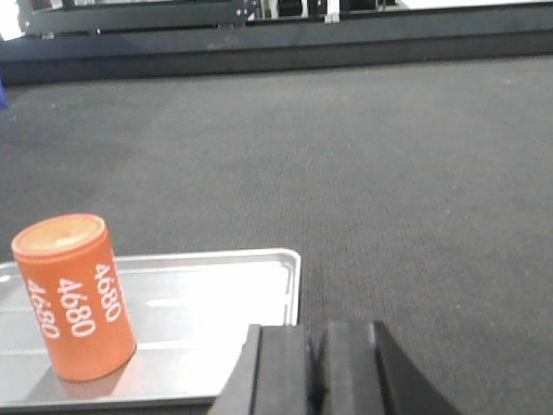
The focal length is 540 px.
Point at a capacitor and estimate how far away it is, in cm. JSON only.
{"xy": [75, 296], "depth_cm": 27.7}
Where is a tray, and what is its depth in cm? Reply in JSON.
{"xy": [213, 308], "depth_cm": 35.1}
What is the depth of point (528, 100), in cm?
72.1
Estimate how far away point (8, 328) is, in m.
0.34
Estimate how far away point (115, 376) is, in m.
0.30
